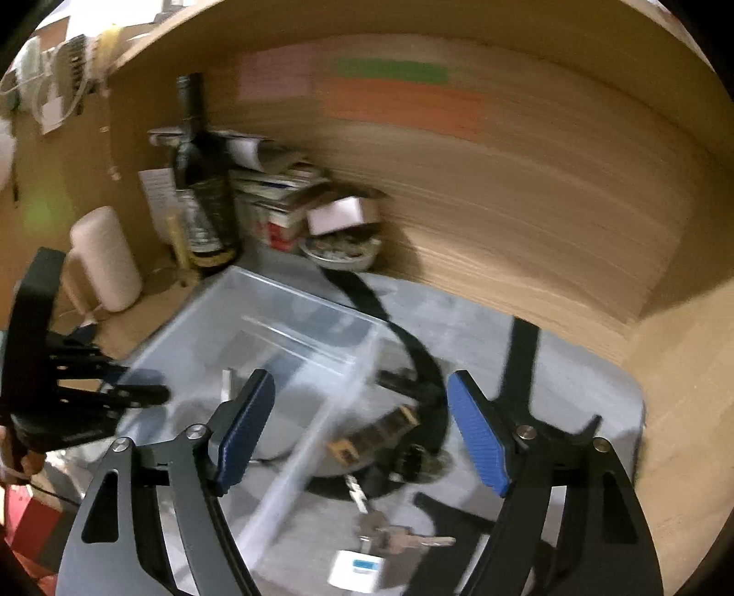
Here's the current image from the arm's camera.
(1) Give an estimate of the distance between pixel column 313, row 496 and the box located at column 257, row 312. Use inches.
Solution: ~7.7 inches.
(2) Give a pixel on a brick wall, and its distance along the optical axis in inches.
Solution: No brick wall in view.
